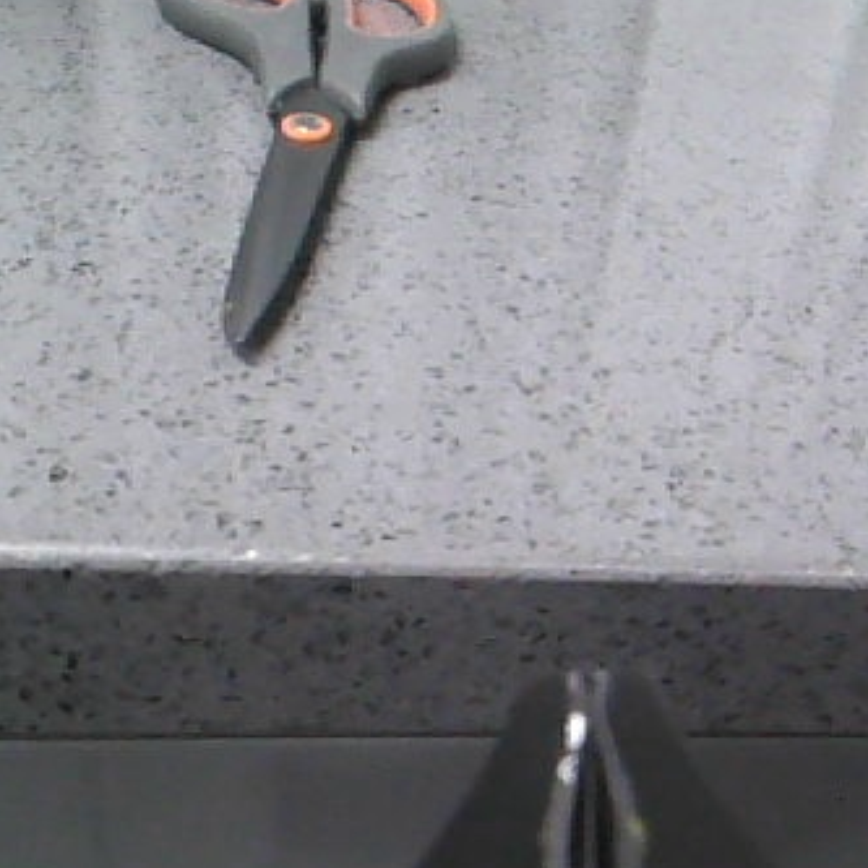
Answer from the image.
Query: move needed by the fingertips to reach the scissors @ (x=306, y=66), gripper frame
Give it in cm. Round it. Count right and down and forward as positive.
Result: (-7, -4, 22)
